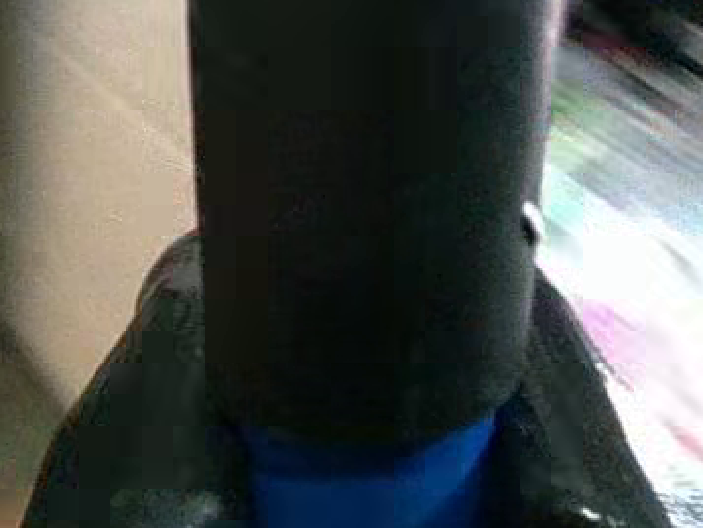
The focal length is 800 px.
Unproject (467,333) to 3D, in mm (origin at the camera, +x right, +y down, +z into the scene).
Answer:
(8, 5, 57)

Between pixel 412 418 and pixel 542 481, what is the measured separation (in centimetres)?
1.1

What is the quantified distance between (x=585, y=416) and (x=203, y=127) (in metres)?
0.035

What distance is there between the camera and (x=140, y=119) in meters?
0.615

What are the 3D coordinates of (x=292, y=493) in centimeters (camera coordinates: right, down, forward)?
(-0.4, 1.7, 6.0)

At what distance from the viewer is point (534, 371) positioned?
2.48 inches

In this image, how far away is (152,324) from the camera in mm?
70

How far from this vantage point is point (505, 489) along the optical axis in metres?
0.064

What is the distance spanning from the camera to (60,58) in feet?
2.176

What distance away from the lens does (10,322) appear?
88.1cm

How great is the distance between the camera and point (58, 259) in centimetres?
77.6

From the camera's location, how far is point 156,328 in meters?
0.069

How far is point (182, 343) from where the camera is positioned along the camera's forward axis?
0.064 metres

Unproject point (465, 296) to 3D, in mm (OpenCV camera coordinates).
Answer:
(8, 2, 56)
